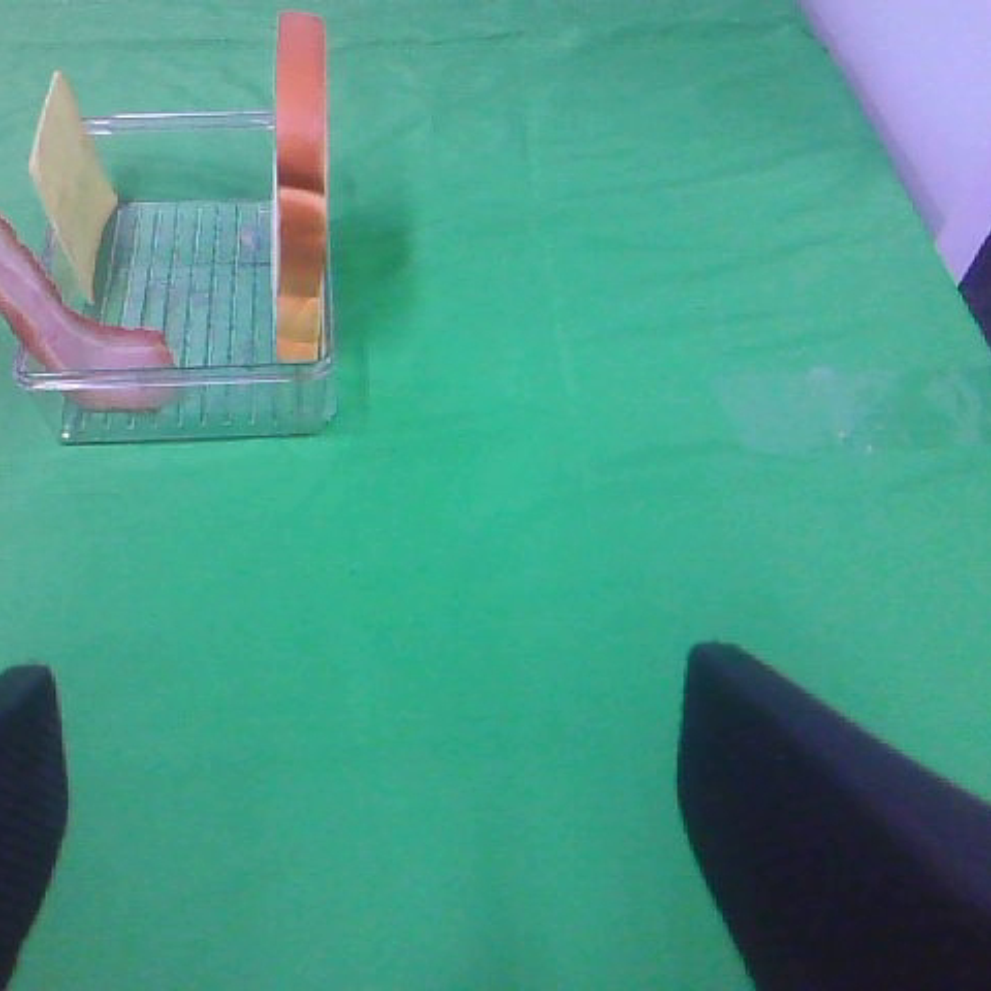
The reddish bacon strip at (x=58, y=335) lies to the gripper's left.
